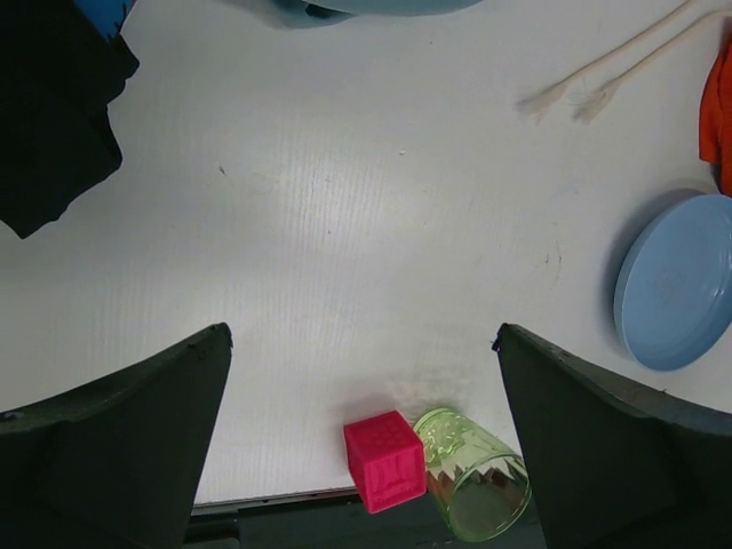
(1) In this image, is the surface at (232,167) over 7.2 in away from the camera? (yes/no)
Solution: yes
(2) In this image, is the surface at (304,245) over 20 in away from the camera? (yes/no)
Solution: no
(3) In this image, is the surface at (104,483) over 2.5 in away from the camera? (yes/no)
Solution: yes
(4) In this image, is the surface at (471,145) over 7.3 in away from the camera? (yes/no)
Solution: yes
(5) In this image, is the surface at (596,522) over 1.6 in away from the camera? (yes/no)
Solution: yes
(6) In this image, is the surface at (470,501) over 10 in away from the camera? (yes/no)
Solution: yes
